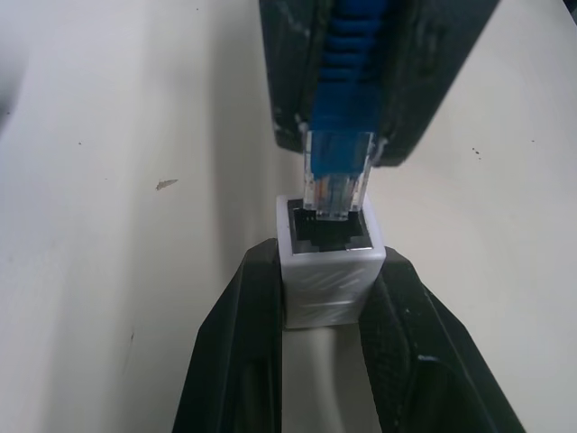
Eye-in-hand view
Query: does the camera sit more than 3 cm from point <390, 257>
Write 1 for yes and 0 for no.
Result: 1
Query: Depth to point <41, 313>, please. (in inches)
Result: 3.7 in
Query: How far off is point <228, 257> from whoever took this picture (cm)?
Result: 10.5 cm
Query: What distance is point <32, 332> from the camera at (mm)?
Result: 92 mm
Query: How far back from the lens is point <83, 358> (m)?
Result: 0.090 m
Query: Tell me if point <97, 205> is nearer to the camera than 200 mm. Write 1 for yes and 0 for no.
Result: 1
